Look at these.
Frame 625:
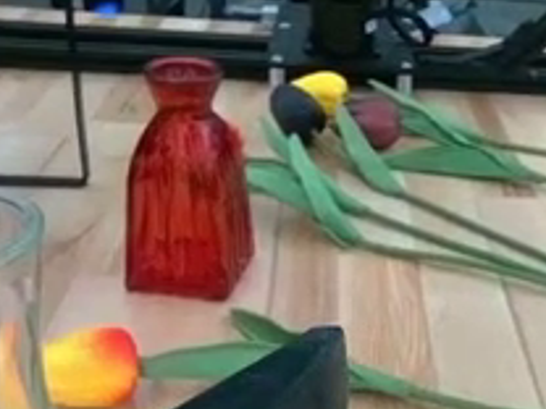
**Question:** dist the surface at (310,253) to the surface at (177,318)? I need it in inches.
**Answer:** 3.6 inches

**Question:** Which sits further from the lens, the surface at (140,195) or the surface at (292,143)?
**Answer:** the surface at (292,143)

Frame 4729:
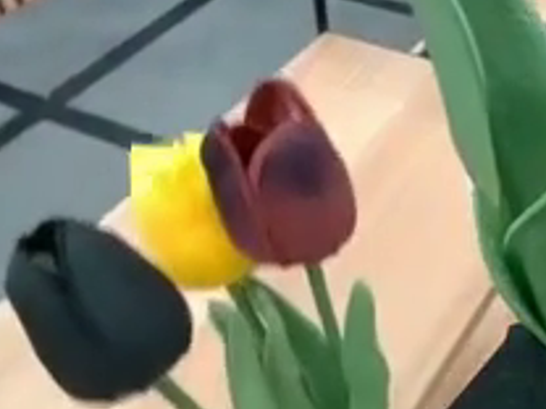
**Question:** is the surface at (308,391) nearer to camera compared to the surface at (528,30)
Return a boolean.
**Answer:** false

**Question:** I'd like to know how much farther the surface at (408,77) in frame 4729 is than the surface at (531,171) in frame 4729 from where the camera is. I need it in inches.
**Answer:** 16.8 inches

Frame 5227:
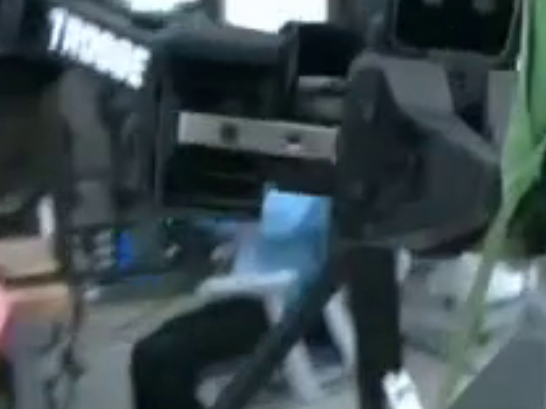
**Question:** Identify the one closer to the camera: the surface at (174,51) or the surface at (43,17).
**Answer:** the surface at (174,51)

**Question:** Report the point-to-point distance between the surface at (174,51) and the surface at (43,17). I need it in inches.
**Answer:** 10.6 inches

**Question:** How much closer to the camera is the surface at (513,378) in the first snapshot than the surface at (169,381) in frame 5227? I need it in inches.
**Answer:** 87.8 inches

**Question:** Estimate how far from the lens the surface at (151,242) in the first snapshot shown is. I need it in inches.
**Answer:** 17.5 inches

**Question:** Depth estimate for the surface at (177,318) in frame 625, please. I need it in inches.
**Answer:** 17.1 inches

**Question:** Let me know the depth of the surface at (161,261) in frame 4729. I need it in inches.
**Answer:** 9.4 inches

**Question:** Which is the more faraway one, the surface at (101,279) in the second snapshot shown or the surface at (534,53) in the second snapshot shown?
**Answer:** the surface at (101,279) in the second snapshot shown

